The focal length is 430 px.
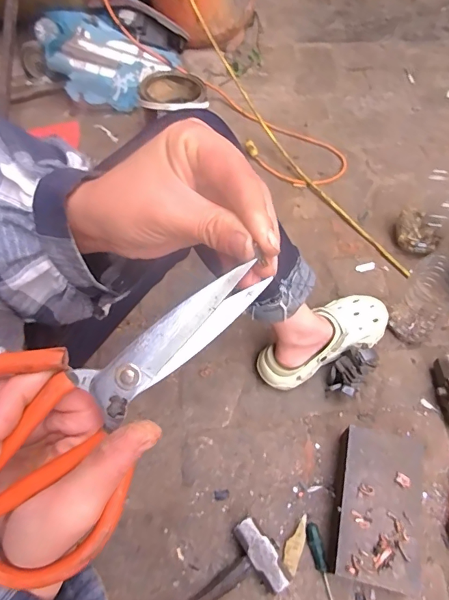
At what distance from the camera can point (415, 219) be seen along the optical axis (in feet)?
3.114

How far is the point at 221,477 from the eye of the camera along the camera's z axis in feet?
2.310

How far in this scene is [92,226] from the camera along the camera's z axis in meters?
0.259

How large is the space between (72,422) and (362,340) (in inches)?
26.05

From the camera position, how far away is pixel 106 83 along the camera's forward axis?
1166 millimetres

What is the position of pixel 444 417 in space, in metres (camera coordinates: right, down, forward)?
(0.392, 0.212, 0.754)

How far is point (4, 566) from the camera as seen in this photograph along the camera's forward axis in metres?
0.203

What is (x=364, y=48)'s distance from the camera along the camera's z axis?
1.398m

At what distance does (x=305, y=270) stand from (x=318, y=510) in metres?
0.390

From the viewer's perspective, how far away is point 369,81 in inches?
52.63

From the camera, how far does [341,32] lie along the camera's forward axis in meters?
1.440

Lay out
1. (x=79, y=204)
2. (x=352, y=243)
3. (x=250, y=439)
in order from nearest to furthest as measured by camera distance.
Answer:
1. (x=79, y=204)
2. (x=250, y=439)
3. (x=352, y=243)

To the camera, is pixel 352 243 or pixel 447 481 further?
pixel 352 243

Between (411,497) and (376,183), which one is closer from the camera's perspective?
(411,497)

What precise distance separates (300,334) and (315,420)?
169mm

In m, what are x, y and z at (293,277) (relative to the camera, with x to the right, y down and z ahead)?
(0.104, -0.032, 0.652)

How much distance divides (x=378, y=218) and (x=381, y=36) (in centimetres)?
78.4

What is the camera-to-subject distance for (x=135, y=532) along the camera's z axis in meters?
0.658

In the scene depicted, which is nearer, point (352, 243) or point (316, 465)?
point (316, 465)

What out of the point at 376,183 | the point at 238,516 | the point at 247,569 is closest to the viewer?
the point at 247,569

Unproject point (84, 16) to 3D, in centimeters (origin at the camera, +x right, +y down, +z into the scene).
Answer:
(-37.3, -74.7, 117.0)

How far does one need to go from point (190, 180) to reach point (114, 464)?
150mm

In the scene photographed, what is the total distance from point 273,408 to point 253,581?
0.913 ft
